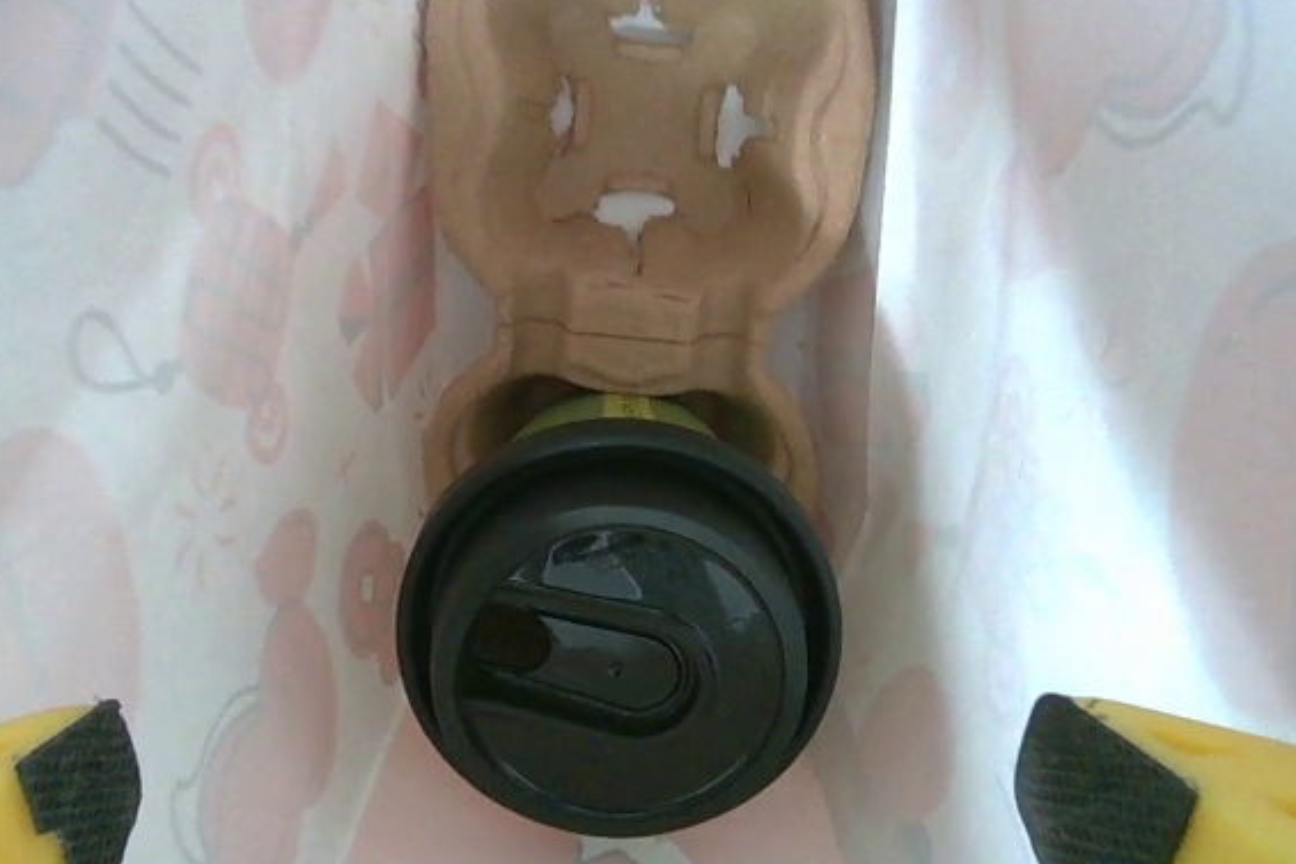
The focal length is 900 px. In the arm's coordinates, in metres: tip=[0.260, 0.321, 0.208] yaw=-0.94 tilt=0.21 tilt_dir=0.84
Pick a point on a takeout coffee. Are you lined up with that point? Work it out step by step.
Takeout coffee: at (618, 647)
Going straight down, the gripper lands at: (589, 504)
Gap right in the image ≈ 0.005 m
Gap up in the image ≈ -0.029 m
Image right, in the arm's axes = (cos(yaw), sin(yaw)) = (cos(-0.94), sin(-0.94)) = (0.590, -0.808)
Image up, in the arm's axes = (-sin(yaw), cos(yaw)) = (0.808, 0.590)
Move = gap right × image right + gap up × image up = 0.005 × (0.590, -0.808) + (-0.029) × (0.808, 0.590) = (-0.020, -0.021) m
Goal = tip + move = (0.260, 0.321) + (-0.020, -0.021) = (0.240, 0.300) m
Length of the move = √((-0.020)² + (-0.021)²) = 0.029 m
Lined up (within 0.02 m)? 0.029 ≥ 0.02, so no
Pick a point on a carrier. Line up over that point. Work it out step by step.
Carrier: at (641, 108)
Going straight down, the gripper lands at: (589, 504)
Gap right in the image ≈ 0.012 m
Gap up in the image ≈ 0.076 m
Image right, in the arm's axes = (cos(yaw), sin(yaw)) = (cos(-0.94), sin(-0.94)) = (0.590, -0.808)
Image up, in the arm's axes = (-sin(yaw), cos(yaw)) = (0.808, 0.590)
Move = gap right × image right + gap up × image up = 0.012 × (0.590, -0.808) + 0.076 × (0.808, 0.590) = (0.068, 0.035) m
Goal = tip + move = (0.260, 0.321) + (0.068, 0.035) = (0.328, 0.356) m
Length of the move = √(0.068² + 0.035²) = 0.076 m
Lined up before moving (within 0.02 m)? 0.076 ≥ 0.02, so no
